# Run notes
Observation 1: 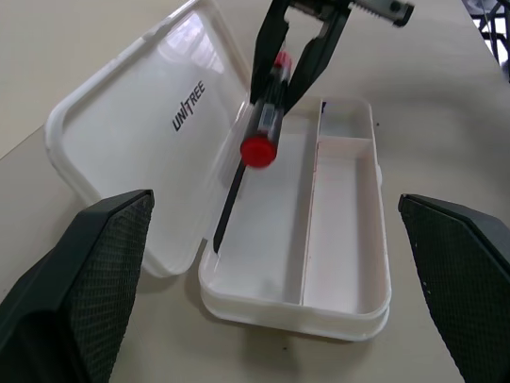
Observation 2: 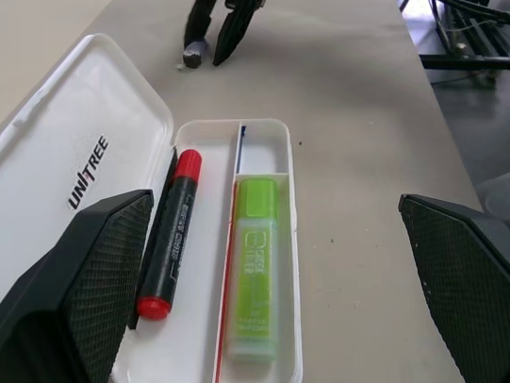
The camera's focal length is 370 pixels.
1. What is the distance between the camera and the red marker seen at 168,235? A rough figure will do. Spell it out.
twenty centimetres
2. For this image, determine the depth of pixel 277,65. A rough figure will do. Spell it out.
thirty-five centimetres
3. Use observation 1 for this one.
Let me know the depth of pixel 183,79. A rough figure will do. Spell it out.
twenty-two centimetres
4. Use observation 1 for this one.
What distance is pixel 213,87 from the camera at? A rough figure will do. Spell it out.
twenty-five centimetres
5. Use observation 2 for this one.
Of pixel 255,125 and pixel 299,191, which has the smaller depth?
pixel 299,191
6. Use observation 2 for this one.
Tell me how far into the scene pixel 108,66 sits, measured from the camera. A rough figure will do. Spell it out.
twenty-two centimetres
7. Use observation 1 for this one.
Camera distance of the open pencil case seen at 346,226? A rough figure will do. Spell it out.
twenty centimetres
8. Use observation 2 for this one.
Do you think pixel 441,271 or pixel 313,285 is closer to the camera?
pixel 441,271
